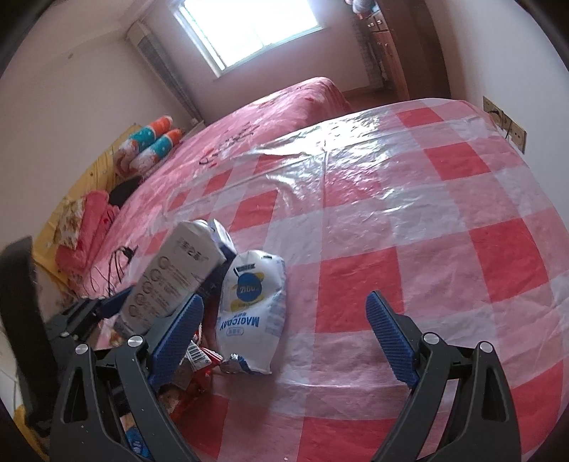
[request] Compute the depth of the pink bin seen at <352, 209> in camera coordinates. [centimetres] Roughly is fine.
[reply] No pink bin in this image
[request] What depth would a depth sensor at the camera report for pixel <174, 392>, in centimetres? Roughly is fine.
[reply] Approx. 11 cm
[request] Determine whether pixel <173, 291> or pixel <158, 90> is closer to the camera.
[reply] Pixel <173, 291>
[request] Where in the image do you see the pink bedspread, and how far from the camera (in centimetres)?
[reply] <270, 117>, 83 cm
